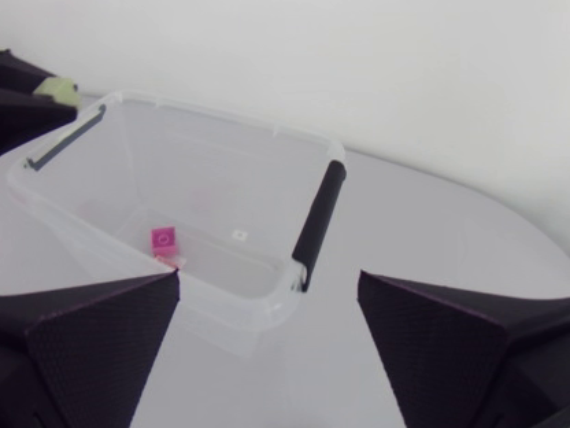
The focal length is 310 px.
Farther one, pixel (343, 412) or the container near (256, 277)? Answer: the container near (256, 277)
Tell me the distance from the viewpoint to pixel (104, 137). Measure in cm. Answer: approx. 32.2 cm
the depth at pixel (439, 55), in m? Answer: approx. 0.419 m
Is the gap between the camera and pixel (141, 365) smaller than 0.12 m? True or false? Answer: true
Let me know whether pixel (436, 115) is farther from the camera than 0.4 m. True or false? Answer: true
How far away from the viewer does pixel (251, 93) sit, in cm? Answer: approx. 57.0 cm
